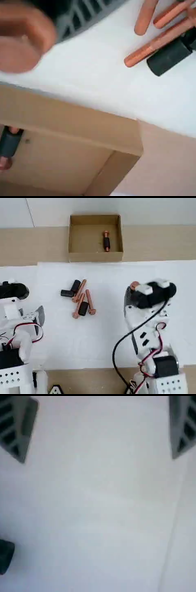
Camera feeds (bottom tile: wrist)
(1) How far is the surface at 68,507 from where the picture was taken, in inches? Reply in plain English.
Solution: From where the picture was taken, the surface at 68,507 is about 8.1 in away.
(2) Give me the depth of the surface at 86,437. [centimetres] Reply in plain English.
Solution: The distance between the lens and the surface at 86,437 is 22.4 cm.
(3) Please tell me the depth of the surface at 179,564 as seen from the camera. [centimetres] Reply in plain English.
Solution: Measured from the camera, the surface at 179,564 is 19.5 cm away.
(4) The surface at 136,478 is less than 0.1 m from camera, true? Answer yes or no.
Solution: No
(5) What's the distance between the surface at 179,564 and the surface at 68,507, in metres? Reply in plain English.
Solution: The surface at 68,507 lies at a distance from the surface at 179,564 of about 0.133 m.
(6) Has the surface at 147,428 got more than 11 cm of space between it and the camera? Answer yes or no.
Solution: Yes
